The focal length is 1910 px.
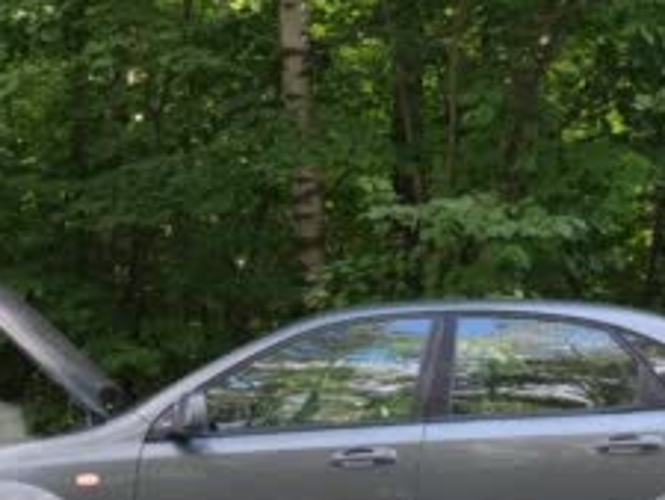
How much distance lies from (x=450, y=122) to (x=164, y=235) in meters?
2.41

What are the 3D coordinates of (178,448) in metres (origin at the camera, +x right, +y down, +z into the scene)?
(-0.63, 0.82, 7.89)

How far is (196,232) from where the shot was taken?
1299 cm

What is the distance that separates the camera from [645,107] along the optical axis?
11.6 metres

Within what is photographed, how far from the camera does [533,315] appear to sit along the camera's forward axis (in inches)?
317

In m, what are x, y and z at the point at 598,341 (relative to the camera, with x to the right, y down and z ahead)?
(1.11, 0.38, 8.00)

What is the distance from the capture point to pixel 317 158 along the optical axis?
11.9m

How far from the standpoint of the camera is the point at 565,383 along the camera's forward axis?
793 cm

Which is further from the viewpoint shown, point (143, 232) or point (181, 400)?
point (143, 232)

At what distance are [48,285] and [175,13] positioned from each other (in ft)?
6.49

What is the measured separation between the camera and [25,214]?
1303 centimetres

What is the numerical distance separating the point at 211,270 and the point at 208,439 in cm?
521

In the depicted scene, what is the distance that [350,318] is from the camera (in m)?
8.11

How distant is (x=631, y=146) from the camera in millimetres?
11835

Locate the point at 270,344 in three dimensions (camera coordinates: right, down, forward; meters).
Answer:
(-0.26, 0.40, 8.07)

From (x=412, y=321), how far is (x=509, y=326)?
0.41 metres

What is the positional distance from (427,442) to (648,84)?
14.8ft

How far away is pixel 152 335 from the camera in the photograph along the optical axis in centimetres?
1289

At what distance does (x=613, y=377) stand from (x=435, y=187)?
3.86 m

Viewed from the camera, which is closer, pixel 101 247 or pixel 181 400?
pixel 181 400
